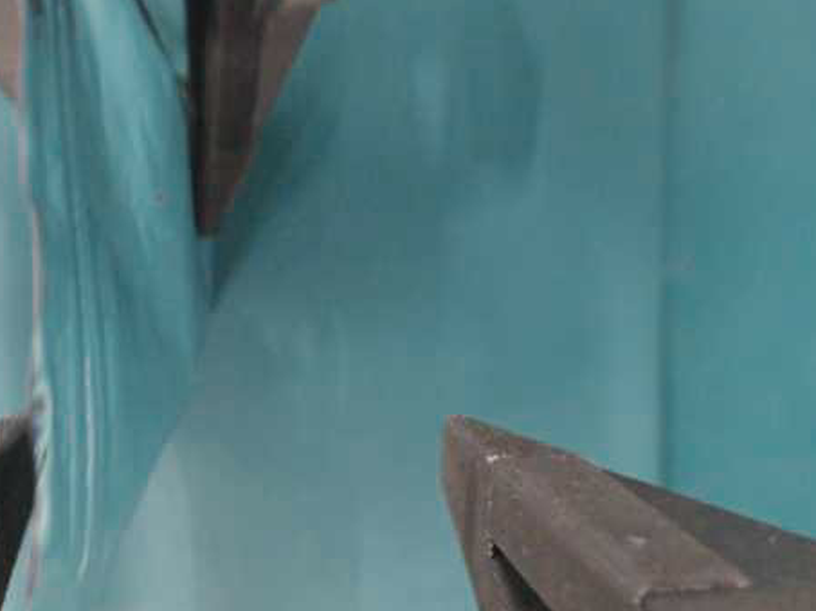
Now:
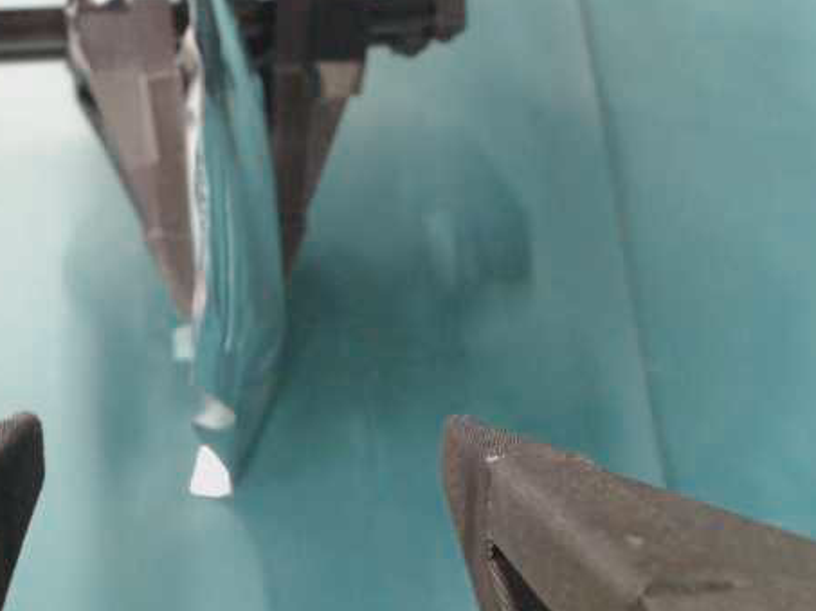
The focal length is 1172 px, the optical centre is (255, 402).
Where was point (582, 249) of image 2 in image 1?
[601, 117]
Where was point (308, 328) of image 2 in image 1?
[263, 213]
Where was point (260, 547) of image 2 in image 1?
[195, 474]
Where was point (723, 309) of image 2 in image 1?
[753, 199]
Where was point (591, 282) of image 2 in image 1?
[605, 161]
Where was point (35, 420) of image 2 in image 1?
on the gripper
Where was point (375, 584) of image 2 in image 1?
[319, 518]
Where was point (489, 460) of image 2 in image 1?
on the gripper
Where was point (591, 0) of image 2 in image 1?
out of view
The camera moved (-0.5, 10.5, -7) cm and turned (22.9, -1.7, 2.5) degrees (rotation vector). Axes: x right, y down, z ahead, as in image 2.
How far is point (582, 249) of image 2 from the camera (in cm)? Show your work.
In image 1: (601, 117)
Lens distortion: small
With the camera's turn undone = (601, 117) rotated by (-22.9, 1.7, -2.5) degrees = (630, 576)
Parallax in y = 576 - 249 = 327 px
Pixels from centre = 576 - 402 = 174 px
Depth = (focal length * move down - pixels from centre * move ahead) / parallax = (1172 * 10.5 - 174 * (-7)) / 327 = (12306 - (-1218)) / 327 = 13524 / 327 = 41.4 cm
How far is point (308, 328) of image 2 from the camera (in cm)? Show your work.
In image 1: (263, 213)
Lens distortion: small
With the camera's turn undone = (263, 213) rotated by (-22.9, 1.7, -2.5) degrees = (301, 687)
Parallax in y = 687 - 328 = 359 px
Pixels from centre = 687 - 402 = 285 px
Depth = (focal length * move down - pixels from centre * move ahead) / parallax = (1172 * 10.5 - 285 * (-7)) / 359 = (12306 - (-1995)) / 359 = 14301 / 359 = 39.8 cm
